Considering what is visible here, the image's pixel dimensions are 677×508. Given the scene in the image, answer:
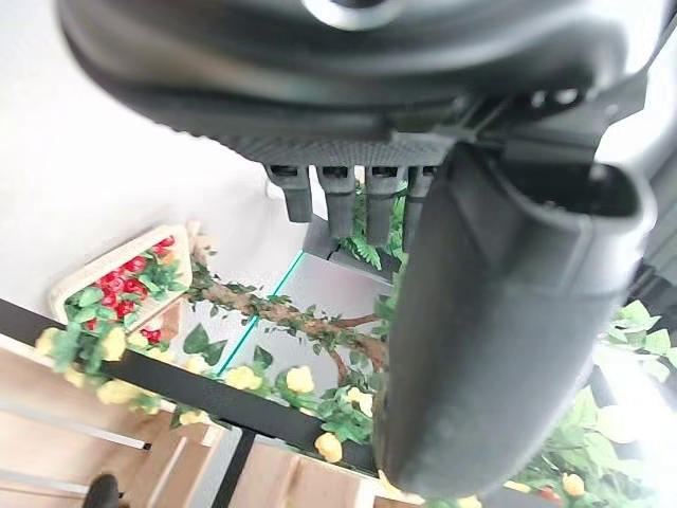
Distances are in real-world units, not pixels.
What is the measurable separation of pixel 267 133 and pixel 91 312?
1269 mm

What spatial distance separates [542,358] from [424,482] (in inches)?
1.91

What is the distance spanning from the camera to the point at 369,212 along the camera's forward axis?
15.3 centimetres

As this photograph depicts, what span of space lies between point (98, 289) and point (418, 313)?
127.6 cm

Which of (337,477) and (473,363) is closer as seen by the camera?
(473,363)

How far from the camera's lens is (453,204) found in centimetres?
5.6

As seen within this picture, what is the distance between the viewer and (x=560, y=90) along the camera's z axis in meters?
0.046

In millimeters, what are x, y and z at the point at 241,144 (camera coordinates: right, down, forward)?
(-23, -24, 65)

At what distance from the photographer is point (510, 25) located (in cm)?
4.0

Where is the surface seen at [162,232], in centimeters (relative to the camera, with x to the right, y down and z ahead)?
(-71.2, -11.9, 119.6)

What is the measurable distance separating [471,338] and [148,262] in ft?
4.568

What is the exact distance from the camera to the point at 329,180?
133 mm

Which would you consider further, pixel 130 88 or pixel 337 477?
pixel 337 477

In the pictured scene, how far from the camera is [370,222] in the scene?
0.534 ft

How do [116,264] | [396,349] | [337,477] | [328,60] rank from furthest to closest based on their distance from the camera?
[116,264] > [337,477] > [396,349] > [328,60]

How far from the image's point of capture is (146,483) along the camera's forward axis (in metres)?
0.582

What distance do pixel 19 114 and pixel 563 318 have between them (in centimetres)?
95.8

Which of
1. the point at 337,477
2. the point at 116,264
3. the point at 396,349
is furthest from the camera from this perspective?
the point at 116,264

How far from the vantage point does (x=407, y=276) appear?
0.232ft

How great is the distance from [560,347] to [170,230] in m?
1.398

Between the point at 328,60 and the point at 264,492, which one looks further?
the point at 264,492

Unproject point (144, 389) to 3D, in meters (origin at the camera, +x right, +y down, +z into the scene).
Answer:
(-0.236, 0.140, 0.363)

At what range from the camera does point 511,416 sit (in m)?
0.064
